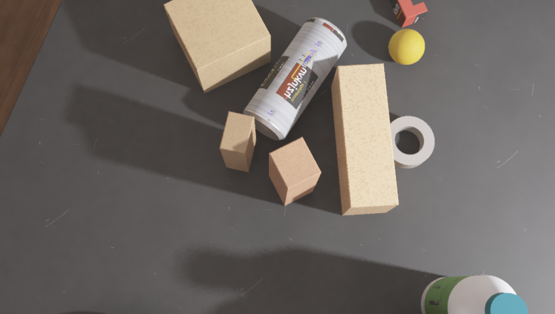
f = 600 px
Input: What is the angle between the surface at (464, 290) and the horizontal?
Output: 63°.
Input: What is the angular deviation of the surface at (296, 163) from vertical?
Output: 90°.
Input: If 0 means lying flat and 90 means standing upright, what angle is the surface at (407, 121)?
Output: 0°.
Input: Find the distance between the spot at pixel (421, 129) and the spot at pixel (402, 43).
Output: 4 in.
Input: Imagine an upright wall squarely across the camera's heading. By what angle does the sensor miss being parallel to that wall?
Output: 78°.
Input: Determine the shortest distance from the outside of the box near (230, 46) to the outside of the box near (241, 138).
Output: 2 in.
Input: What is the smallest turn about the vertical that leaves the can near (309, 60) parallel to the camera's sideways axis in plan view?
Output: 57°.
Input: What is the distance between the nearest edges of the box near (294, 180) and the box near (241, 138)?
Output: 1 in.
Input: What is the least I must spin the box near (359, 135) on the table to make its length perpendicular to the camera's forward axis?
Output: 86°.
